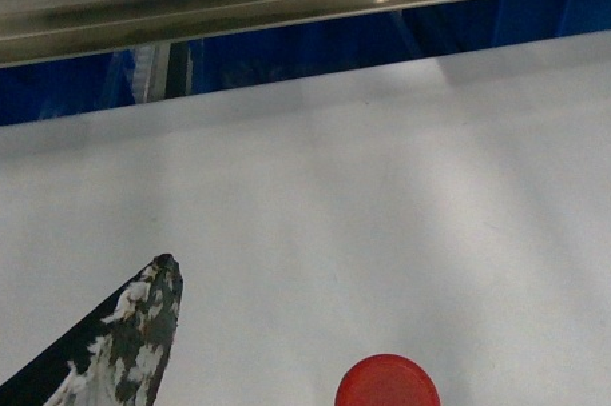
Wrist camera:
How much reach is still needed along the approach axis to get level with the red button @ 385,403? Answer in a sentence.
Along the tool axis, the red button @ 385,403 sits beyond the tool tip by 41 millimetres.

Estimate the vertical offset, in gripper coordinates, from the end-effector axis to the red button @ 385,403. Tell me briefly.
It's 101 millimetres down.

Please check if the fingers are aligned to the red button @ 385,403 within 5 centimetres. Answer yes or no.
no

